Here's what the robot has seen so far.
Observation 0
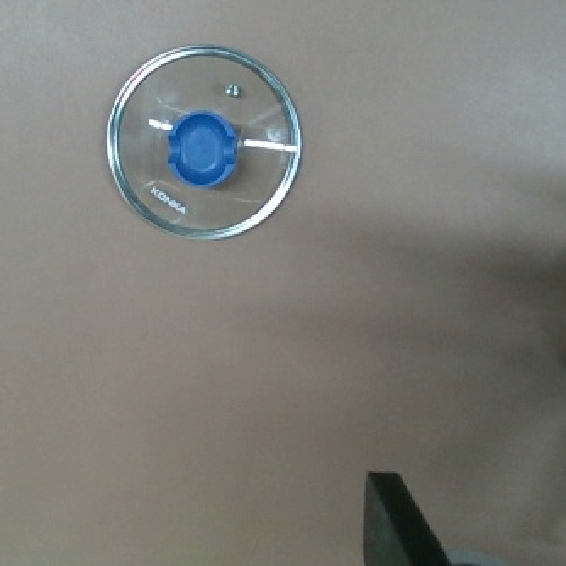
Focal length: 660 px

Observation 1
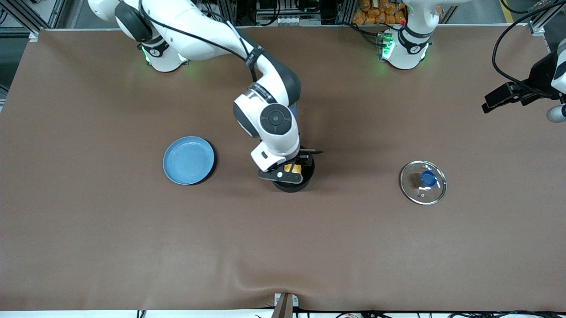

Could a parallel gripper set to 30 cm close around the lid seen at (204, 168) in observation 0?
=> Yes
